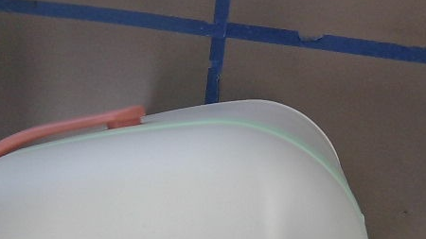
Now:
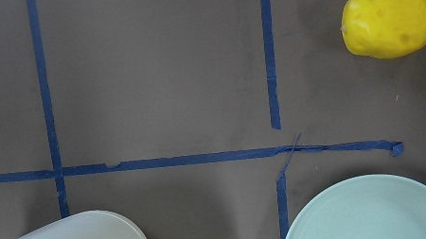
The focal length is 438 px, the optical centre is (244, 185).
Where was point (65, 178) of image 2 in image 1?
[229, 40]
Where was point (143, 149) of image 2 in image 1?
[368, 22]
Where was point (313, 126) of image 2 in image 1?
out of view
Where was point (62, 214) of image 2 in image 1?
[207, 97]
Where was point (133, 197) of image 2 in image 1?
[326, 98]
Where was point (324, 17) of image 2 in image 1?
out of view
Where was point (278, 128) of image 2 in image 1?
out of view
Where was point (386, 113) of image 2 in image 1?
out of view
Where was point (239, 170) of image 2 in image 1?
out of view
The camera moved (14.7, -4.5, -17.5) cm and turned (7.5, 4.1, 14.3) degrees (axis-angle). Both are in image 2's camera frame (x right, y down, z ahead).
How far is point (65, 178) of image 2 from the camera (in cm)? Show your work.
In image 1: (229, 40)
Lens distortion: small
With the camera's turn undone = (229, 40) rotated by (-7.5, -4.1, -14.3) degrees = (171, 112)
Disparity in x = 171 - 65 = 106 px
Pixels from centre = 171 - 244 = -73 px
Depth = (focal length * move right - pixels from centre * move ahead) / disparity = (438 * 14.7 - (-73) * (-17.5)) / 106 = (6438.6 - 1277.5) / 106 = 5161.1 / 106 = 48.7 cm
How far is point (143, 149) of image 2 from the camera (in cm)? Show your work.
In image 1: (368, 22)
Lens distortion: small
With the camera's turn undone = (368, 22) rotated by (-7.5, -4.1, -14.3) degrees = (296, 66)
Disparity in x = 296 - 143 = 153 px
Pixels from centre = 296 - 244 = 52 px
Depth = (focal length * move right - pixels from centre * move ahead) / disparity = (438 * 14.7 - 52 * (-17.5)) / 153 = (6438.6 - (-910)) / 153 = 7348.6 / 153 = 48.0 cm
